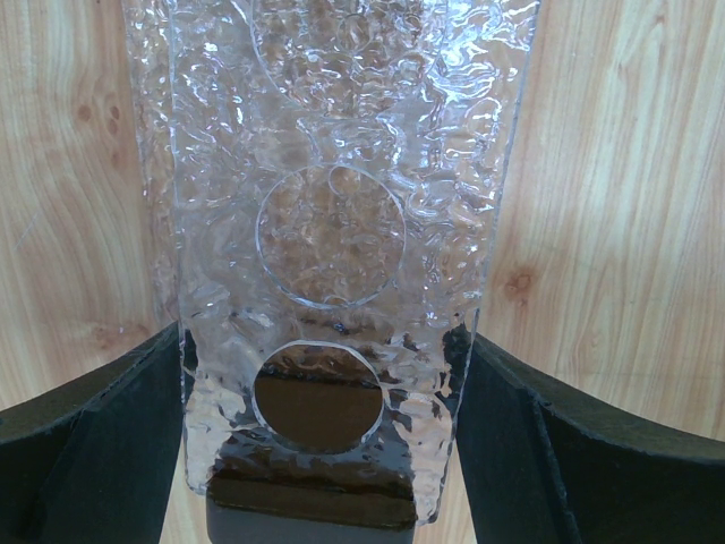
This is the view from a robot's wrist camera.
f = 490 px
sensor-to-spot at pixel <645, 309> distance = 207 mm
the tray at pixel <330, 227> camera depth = 109 mm
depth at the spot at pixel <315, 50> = 99 mm
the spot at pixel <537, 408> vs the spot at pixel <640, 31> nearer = The spot at pixel <537, 408>
